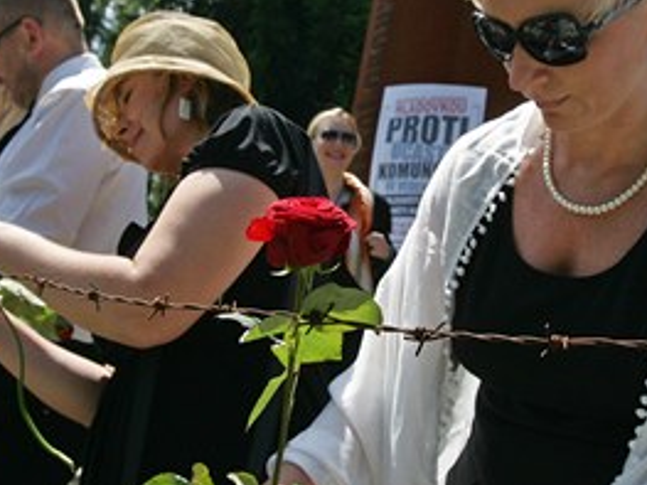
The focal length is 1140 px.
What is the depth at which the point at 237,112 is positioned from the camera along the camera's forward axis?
2.01 m

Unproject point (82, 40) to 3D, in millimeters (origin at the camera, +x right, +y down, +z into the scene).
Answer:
(-620, -520, 2987)

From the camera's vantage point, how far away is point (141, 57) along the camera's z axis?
2.21 m

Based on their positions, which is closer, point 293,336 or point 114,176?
point 293,336

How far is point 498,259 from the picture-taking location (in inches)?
67.0

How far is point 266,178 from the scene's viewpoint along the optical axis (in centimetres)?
191

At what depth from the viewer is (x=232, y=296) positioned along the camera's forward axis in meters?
2.03

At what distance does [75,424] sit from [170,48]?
916 mm

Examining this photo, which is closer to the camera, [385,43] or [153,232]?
[153,232]

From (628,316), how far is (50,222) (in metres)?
1.49

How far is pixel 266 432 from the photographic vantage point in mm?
1779

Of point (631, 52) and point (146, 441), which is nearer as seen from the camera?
point (631, 52)

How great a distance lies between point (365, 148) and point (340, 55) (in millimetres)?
12501

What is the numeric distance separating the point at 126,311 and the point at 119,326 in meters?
0.03

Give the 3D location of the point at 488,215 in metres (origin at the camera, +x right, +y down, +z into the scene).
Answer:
(0.25, -0.04, 1.74)

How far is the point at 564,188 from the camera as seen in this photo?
66.6 inches

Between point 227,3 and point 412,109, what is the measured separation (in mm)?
14129

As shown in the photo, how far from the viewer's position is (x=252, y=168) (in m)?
1.91

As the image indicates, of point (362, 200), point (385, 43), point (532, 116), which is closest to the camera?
point (532, 116)

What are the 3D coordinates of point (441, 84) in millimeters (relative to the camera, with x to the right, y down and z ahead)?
(596, -791, 5711)

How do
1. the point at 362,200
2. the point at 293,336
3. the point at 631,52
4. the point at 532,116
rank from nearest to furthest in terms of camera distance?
the point at 293,336 < the point at 631,52 < the point at 532,116 < the point at 362,200

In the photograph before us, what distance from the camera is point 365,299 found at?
117 centimetres

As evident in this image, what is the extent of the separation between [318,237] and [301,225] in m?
0.02
